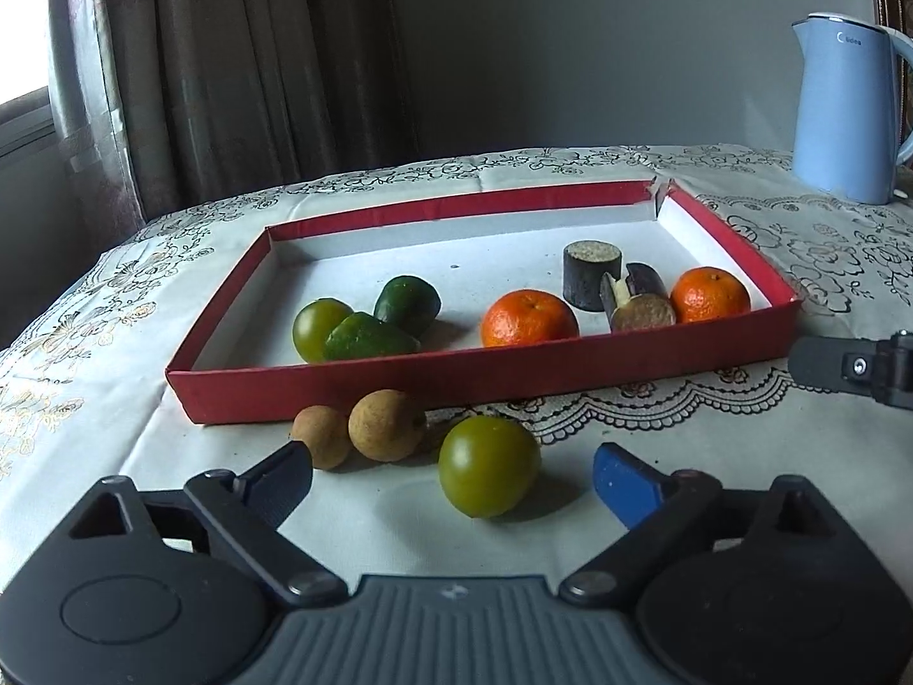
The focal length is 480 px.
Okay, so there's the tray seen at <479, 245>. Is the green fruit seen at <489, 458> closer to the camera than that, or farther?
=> closer
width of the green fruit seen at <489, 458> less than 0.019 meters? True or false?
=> false
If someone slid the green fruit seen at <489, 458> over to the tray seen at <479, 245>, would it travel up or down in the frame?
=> up
